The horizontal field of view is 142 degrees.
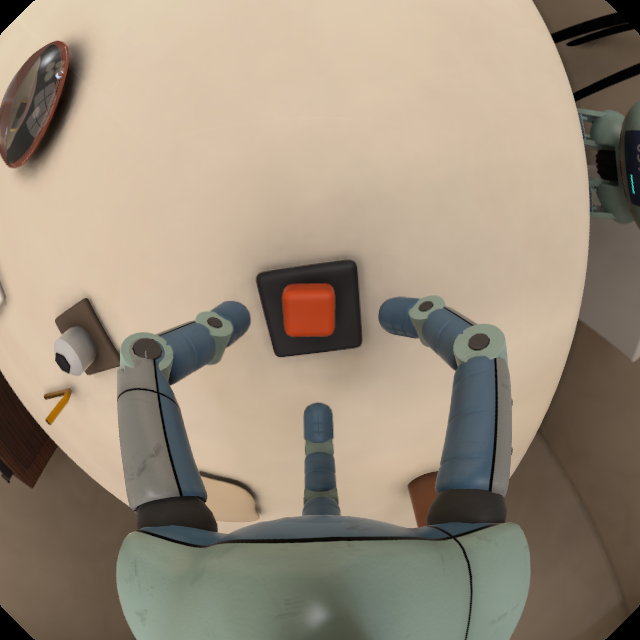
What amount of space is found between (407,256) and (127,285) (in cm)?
20.6

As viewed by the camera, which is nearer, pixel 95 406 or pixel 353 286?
pixel 353 286

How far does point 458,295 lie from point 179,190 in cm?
20.6

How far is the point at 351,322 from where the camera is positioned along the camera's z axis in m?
0.17

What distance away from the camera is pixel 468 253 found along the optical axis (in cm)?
15.7

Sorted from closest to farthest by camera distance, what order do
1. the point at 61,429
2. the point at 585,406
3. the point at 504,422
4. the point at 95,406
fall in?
the point at 504,422, the point at 95,406, the point at 61,429, the point at 585,406

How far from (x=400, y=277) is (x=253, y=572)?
16.9 cm

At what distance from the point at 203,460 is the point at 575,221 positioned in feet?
1.56

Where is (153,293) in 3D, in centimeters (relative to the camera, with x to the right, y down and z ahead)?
(-12.4, -2.0, 16.4)

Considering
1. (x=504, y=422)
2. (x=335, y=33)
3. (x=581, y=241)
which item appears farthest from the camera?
(x=581, y=241)

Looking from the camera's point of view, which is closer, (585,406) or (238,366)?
(238,366)

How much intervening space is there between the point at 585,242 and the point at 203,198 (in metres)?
0.34

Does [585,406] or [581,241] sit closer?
[581,241]

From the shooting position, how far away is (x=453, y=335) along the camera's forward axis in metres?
0.08

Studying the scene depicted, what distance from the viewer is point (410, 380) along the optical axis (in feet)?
0.68

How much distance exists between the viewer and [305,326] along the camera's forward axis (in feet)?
0.49

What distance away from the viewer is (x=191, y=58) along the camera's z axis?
0.09 meters

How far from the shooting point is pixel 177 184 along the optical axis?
13.1 cm

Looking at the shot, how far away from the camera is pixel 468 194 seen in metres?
0.14

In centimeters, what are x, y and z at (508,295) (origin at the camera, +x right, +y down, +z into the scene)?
(15.5, -2.0, 17.3)

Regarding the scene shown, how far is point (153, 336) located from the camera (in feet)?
0.24

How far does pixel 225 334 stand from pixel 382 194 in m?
0.12

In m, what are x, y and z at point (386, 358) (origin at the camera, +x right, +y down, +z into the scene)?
(0.052, 0.030, 0.196)
